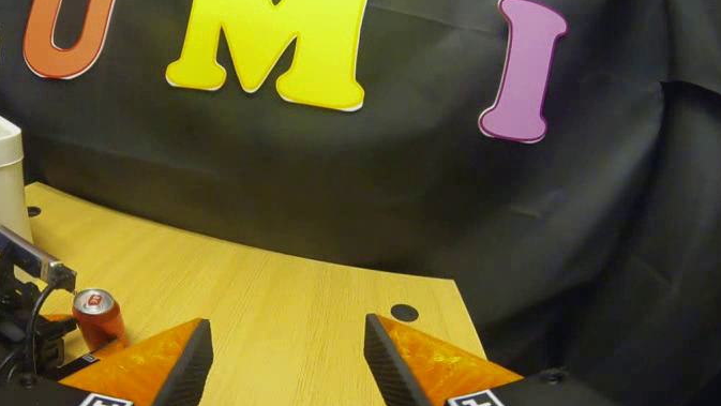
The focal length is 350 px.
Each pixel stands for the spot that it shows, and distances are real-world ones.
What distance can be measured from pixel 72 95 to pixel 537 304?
1278 millimetres

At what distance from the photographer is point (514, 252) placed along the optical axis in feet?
2.399

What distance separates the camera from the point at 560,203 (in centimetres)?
67.6

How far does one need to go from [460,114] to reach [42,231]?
874 millimetres

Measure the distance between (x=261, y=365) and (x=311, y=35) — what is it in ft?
1.945

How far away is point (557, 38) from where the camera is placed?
0.521 meters

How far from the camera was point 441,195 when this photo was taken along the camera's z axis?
65.4cm

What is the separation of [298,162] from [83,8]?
611 mm

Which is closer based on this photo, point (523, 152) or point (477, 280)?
point (523, 152)

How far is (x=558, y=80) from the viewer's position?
557 mm

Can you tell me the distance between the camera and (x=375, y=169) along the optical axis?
2.026 feet

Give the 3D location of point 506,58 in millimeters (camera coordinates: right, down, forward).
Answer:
(279, -282, 532)

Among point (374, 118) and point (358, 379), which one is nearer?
point (358, 379)

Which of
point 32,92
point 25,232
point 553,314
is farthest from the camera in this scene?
point 553,314

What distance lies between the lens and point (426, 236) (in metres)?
0.702

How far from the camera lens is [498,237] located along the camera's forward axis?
0.710 meters

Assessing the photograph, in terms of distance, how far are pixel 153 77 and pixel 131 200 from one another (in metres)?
0.320

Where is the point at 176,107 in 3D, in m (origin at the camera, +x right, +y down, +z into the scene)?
(-0.336, -0.198, 0.543)

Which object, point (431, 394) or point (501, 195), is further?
point (501, 195)

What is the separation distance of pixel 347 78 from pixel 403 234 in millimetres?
360

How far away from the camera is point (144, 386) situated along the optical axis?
0.080 metres

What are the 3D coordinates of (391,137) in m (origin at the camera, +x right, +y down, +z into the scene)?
(0.056, -0.127, 0.585)

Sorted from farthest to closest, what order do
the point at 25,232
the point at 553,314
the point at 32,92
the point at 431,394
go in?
the point at 553,314 > the point at 32,92 > the point at 25,232 > the point at 431,394
